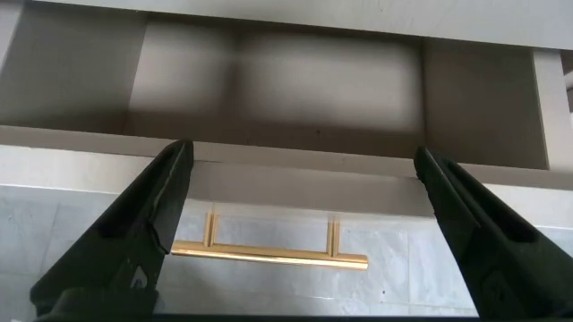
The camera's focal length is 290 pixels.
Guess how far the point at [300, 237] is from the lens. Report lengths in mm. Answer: The point at [300, 237] sits about 622mm away.
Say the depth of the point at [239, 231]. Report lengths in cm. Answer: Depth: 60.6cm.
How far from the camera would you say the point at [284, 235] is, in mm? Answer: 599mm.
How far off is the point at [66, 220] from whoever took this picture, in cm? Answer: About 57.5cm from the camera.
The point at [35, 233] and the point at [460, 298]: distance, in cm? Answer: 85.6cm
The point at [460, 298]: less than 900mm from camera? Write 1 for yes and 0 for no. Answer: 1
